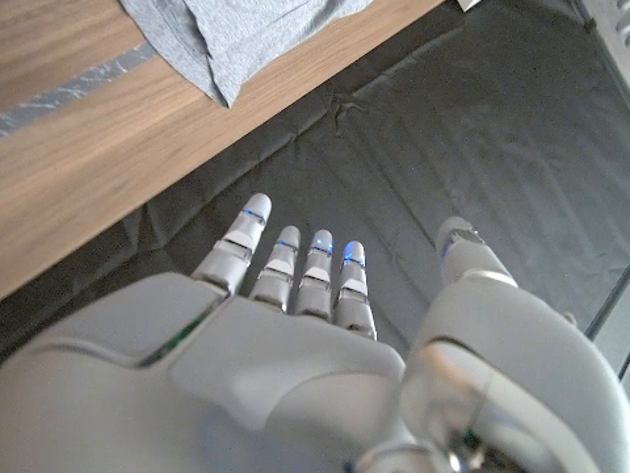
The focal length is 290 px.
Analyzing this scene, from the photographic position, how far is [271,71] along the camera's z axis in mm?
404

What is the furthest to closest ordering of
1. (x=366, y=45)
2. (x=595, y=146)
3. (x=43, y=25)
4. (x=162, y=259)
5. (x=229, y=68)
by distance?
(x=595, y=146), (x=366, y=45), (x=162, y=259), (x=229, y=68), (x=43, y=25)

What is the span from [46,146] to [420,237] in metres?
0.546

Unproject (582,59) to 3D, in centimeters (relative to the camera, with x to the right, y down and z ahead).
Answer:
(76.5, -46.6, 77.4)

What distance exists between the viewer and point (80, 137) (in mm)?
275

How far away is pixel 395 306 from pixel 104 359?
54.2 centimetres

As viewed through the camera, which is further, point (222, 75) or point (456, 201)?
point (456, 201)

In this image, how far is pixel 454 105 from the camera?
648 mm

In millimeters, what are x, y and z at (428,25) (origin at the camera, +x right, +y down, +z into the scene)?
(268, -455, 668)

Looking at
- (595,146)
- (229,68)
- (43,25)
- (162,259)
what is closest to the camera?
(43,25)

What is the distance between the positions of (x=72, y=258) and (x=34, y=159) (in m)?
0.242

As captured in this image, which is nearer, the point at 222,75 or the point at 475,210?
the point at 222,75

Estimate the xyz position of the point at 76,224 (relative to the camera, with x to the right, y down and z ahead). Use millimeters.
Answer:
(-297, -14, 396)

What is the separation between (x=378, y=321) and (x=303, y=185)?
0.273 meters

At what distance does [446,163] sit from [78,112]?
608mm

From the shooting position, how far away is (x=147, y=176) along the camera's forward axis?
16.41 inches

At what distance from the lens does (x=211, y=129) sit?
1.393ft

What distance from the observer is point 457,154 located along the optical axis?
63.0 cm

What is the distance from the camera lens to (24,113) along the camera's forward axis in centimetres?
22.3

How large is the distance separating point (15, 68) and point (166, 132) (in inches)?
6.49

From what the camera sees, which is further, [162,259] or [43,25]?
[162,259]

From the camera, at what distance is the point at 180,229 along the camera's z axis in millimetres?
488

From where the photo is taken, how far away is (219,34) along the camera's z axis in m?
0.261
